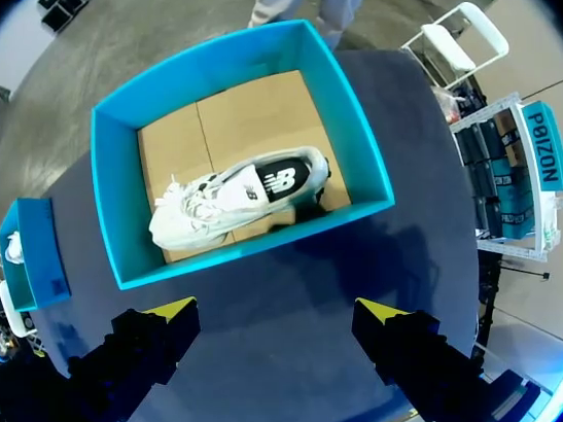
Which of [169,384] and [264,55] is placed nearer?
[264,55]

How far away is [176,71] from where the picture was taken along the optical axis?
259 millimetres

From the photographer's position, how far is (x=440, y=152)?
368 millimetres

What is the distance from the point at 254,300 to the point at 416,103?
1.740 ft

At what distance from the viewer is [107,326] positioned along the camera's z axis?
0.358 metres

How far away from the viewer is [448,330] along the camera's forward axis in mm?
357

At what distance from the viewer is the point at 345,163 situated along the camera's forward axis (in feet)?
1.080

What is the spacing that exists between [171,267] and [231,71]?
0.333 m

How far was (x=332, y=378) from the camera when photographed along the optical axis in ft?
1.166

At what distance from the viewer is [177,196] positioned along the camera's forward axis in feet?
0.860

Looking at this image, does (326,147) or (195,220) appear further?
(326,147)

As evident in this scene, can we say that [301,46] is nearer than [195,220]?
No

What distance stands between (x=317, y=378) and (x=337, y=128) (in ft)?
1.588

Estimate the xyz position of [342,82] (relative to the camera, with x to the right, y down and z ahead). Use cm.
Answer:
(7.7, -16.2, 23.1)

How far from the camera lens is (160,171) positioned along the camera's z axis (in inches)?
14.23

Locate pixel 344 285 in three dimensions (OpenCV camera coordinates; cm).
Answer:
(11.3, 13.2, 36.1)

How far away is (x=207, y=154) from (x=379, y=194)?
287 millimetres

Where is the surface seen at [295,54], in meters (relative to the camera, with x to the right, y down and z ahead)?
(0.027, -0.283, 0.314)

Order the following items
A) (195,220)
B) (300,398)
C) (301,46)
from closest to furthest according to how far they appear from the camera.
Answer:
(195,220)
(301,46)
(300,398)

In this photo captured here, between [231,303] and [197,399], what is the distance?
1.060 feet

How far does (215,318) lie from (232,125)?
360 mm

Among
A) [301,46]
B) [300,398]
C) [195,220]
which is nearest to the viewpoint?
[195,220]

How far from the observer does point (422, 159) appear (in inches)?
14.46
